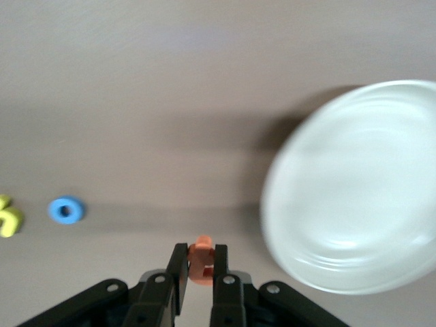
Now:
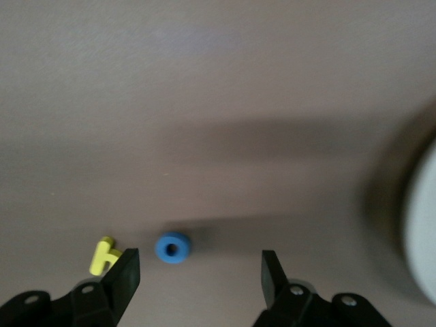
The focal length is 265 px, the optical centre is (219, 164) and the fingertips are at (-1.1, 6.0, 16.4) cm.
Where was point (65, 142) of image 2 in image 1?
out of view
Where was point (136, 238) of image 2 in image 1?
[33, 197]
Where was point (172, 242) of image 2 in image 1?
[67, 205]
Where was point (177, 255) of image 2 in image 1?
[69, 217]
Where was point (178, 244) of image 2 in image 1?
[73, 207]
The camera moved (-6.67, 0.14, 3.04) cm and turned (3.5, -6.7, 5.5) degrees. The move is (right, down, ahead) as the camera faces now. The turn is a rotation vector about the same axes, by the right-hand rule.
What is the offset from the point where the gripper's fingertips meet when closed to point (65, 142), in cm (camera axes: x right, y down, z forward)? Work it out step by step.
Match in image 1: out of view, so can't triangulate
Depth by eye ~ 19.1 cm
Right of the camera ~ -11.3 cm
Down from the camera ~ -1.6 cm
From the fingertips = (right, down, depth) - fingertips = (-11.3, -1.6, 19.1) - (-1.1, 6.0, 16.4) = (-10.2, -7.6, 2.7) cm
Is that point where the fingertips would close? no
